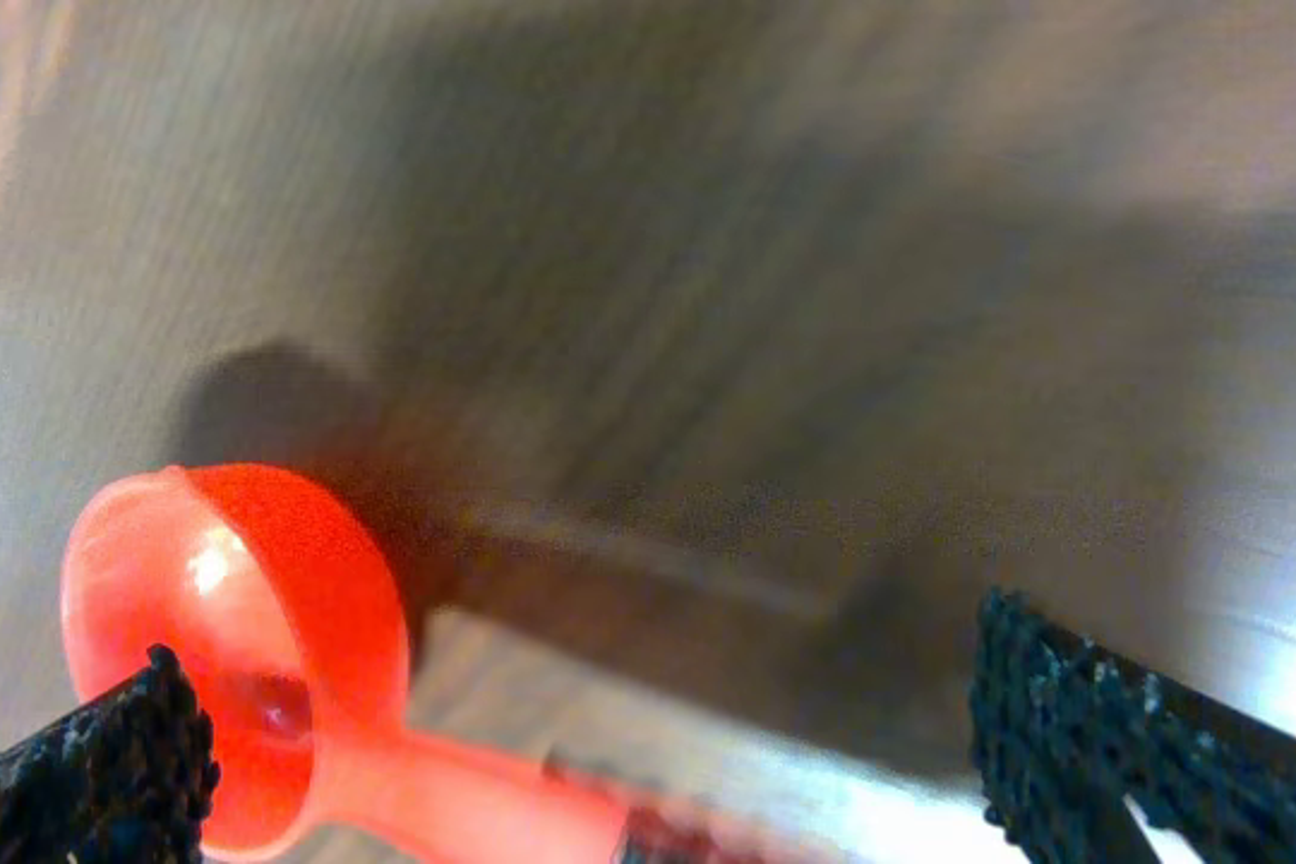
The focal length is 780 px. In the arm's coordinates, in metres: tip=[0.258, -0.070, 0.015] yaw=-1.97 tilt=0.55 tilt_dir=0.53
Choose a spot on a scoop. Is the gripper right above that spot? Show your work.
Scoop: at (224, 565)
Going straight down, the gripper lands at: (644, 633)
Offset right in the image ≈ -0.072 m
Offset up in the image ≈ 0.006 m
Image right, in the arm's axes = (cos(yaw), sin(yaw)) = (cos(-1.97), sin(-1.97)) = (-0.389, -0.921)
Image up, in the arm's axes = (-sin(yaw), cos(yaw)) = (0.921, -0.389)
Move = offset right * image right + offset up * image up = -0.072 * (-0.389, -0.921) + 0.006 * (0.921, -0.389) = (0.034, 0.064) m
New position = tip + move = (0.258, -0.070) + (0.034, 0.064) = (0.292, -0.006) m
Distance to move = sqrt(0.034^2 + 0.064^2) = 0.072 m
Lined up (within 0.02 m)? 0.072 >= 0.02, so no
